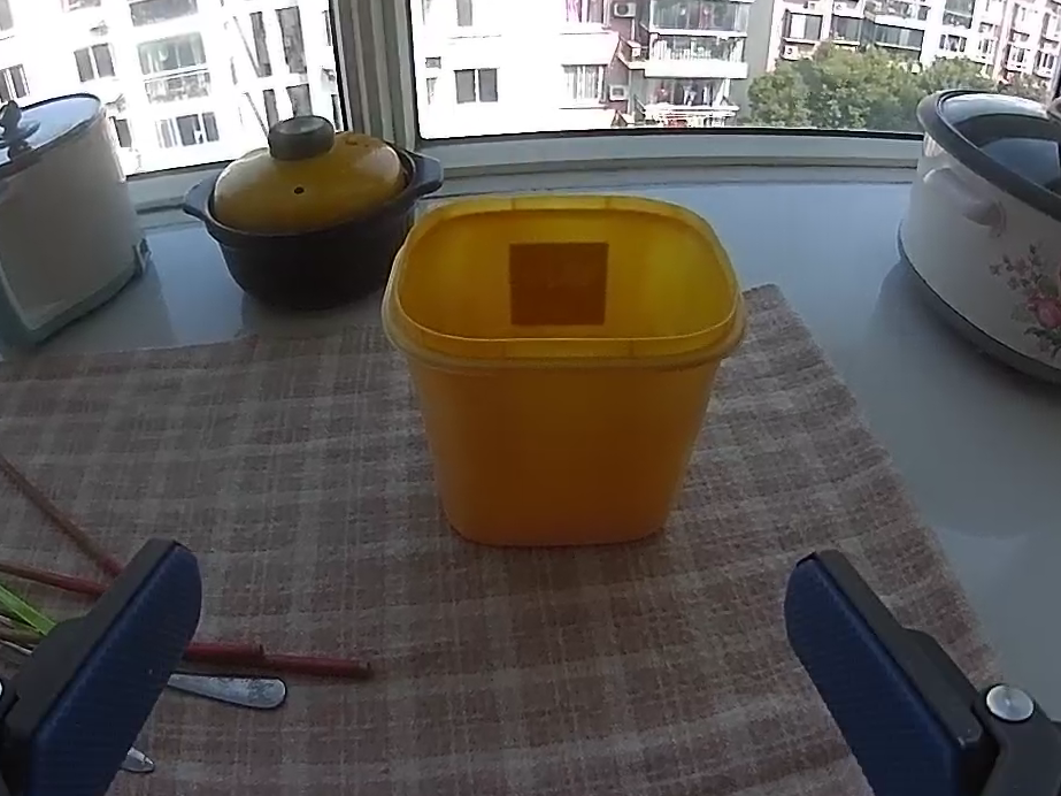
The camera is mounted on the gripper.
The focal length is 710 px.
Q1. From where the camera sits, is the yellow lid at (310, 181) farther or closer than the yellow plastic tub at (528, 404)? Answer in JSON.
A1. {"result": "farther"}

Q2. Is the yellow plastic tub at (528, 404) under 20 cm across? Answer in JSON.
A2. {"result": true}

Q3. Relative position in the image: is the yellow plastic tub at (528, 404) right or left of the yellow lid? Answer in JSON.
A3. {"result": "right"}

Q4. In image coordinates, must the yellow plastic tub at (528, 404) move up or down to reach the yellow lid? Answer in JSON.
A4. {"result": "up"}

